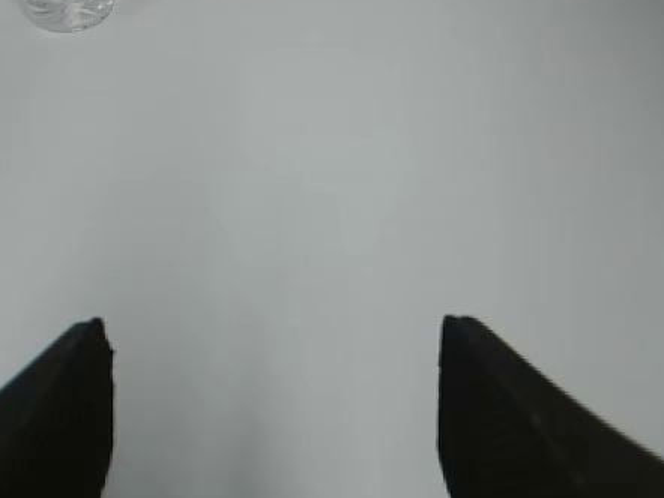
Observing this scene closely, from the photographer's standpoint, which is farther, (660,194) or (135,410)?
(660,194)

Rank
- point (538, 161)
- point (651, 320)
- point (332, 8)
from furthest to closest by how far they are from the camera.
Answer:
point (332, 8) > point (538, 161) > point (651, 320)

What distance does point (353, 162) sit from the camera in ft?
1.400

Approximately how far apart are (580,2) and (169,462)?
0.405 metres

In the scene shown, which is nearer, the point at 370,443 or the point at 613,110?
the point at 370,443

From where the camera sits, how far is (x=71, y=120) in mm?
427

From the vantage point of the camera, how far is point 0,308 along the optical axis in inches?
14.18

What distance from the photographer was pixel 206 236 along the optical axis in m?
0.392

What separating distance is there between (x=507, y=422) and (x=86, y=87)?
1.337 feet

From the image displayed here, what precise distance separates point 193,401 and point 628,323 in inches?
8.66

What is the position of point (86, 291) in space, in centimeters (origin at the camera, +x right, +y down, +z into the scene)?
(-12.5, 2.2, 36.9)

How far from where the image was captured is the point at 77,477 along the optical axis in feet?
0.335

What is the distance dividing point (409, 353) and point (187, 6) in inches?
11.05

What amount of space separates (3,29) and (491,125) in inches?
12.49

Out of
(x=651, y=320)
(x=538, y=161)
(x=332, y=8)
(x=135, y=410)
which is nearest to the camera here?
(x=135, y=410)

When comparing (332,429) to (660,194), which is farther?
(660,194)

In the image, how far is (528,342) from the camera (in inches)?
14.79

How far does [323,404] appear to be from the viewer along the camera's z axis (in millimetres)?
350

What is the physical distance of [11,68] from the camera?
1.460ft

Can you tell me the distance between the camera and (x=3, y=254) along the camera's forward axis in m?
0.376

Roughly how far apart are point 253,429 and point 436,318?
0.107m

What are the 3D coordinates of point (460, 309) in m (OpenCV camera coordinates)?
(0.065, 0.031, 0.382)

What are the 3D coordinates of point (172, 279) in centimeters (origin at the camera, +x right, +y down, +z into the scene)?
(-8.3, 1.6, 37.7)
